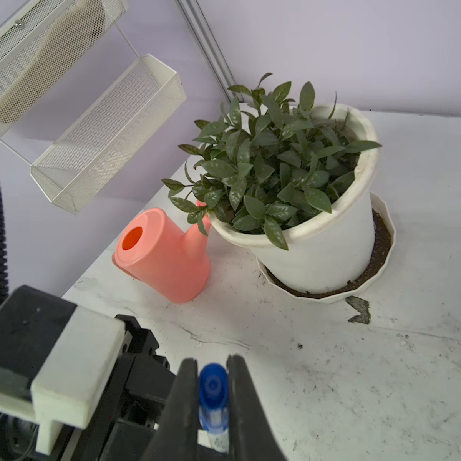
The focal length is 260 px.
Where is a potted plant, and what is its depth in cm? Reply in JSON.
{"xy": [285, 167], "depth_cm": 21.0}
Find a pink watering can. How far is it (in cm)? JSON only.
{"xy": [159, 255], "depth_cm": 34.6}
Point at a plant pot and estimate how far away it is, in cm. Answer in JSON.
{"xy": [326, 258], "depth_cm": 24.2}
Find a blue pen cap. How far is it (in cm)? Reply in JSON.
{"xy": [213, 375], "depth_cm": 8.3}
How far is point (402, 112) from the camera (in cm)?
40.8
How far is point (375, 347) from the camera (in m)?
0.25
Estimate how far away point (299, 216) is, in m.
0.21
